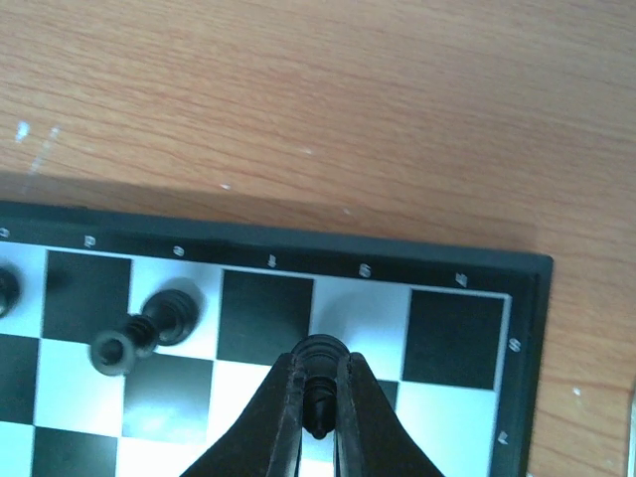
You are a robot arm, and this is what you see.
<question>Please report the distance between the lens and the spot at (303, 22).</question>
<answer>The camera is 14.4 centimeters from the spot at (303, 22).</answer>
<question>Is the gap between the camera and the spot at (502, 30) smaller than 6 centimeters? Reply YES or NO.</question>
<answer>NO</answer>
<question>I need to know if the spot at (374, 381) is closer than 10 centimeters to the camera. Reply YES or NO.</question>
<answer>YES</answer>
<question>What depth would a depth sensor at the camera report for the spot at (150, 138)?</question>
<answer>It's about 14.8 centimeters away.</answer>
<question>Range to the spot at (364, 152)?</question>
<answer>14.4 centimeters from the camera.</answer>
